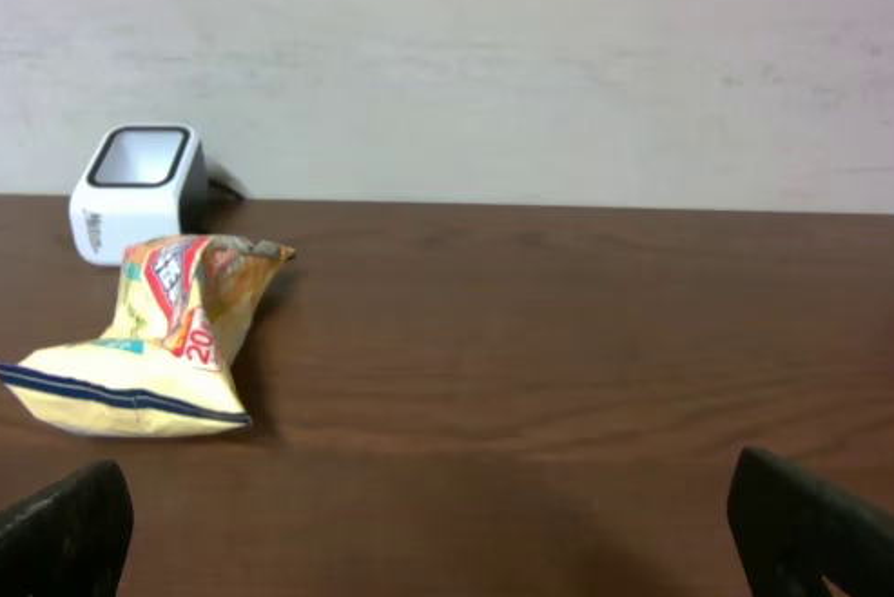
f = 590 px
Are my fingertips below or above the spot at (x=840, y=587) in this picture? The fingertips appear above the spot at (x=840, y=587) in the picture.
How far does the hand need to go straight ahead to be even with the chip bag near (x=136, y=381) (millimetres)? 173 millimetres more.
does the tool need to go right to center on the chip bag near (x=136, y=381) Nope
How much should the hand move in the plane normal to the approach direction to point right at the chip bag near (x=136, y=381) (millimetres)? You'd move 140 millimetres left and 87 millimetres down.
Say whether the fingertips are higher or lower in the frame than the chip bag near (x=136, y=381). The fingertips are lower in the frame.
